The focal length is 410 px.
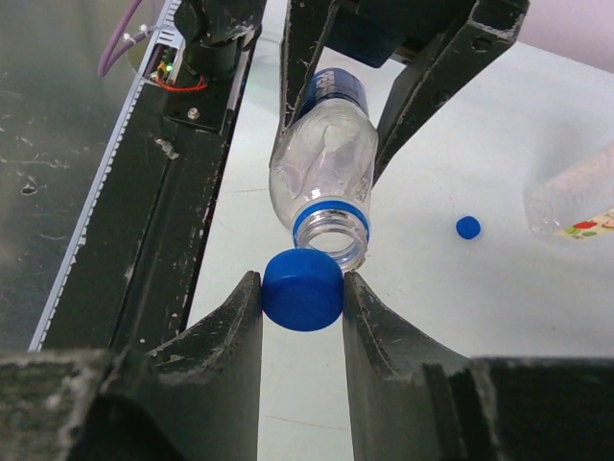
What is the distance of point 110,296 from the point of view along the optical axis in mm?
413

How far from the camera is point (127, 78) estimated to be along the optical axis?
0.514m

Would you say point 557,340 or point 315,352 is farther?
point 557,340

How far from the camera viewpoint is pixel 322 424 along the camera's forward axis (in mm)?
422

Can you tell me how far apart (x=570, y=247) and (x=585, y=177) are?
13.3cm

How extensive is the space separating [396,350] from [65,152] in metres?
0.489

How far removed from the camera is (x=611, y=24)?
0.740 metres

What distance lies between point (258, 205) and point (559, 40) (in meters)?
0.694

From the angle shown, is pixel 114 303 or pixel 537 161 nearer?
pixel 114 303

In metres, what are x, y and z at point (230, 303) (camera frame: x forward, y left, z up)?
(0.111, 0.021, -0.019)

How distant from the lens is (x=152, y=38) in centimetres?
54.9

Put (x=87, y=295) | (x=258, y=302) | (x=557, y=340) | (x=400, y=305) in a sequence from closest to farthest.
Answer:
1. (x=258, y=302)
2. (x=87, y=295)
3. (x=400, y=305)
4. (x=557, y=340)

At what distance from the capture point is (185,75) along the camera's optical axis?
0.529m

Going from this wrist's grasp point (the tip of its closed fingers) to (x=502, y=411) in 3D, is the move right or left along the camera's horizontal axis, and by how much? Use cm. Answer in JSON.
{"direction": "right", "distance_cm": 1.6}

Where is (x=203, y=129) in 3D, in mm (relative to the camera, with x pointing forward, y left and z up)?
(513, 129, 126)

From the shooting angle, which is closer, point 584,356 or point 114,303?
point 114,303

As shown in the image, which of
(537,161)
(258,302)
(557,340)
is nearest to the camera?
(258,302)

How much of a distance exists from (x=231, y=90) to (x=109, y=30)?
0.580ft

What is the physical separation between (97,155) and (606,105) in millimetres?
845

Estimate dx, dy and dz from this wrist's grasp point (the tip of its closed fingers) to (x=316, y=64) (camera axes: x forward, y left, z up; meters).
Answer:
(0.044, -0.005, 0.096)

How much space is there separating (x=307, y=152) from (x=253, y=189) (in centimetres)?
32.3

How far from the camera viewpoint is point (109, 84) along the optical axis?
1.656ft

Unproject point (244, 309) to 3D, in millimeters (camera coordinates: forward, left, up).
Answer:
(105, 16, -20)

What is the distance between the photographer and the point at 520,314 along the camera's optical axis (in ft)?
1.738

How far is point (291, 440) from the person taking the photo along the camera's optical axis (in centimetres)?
40.9

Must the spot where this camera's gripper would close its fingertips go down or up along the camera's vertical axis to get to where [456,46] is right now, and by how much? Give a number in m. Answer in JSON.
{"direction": "up", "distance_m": 0.093}

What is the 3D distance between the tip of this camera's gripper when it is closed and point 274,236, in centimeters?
33.9
